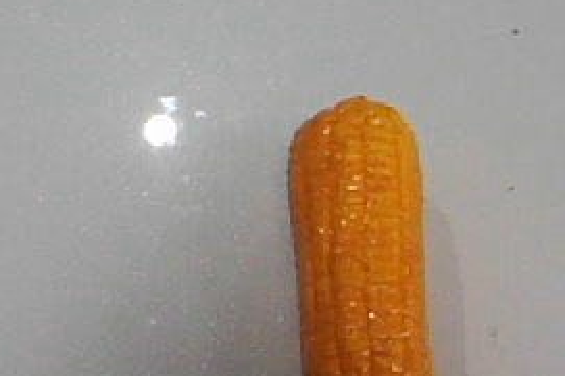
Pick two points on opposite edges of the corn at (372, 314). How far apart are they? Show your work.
Physical size ~ 3.7 cm
Edges: (300, 318), (423, 312)
Size in the image = sqrt((423 - 300)**2 + (318 - 312)**2) = 123 px
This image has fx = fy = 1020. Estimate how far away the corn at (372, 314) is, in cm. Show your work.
Distance from the camera = focal length * physical size / size in the image = 1020 * 3.7 / 123 = 30.7 cm
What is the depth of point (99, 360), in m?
0.357
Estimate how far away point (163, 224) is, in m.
0.375
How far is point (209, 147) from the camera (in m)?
0.385
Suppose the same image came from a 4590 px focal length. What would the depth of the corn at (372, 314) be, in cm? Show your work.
Distance from the camera = focal length * physical size / size in the image = 4590 * 3.7 / 123 = 138.1 cm
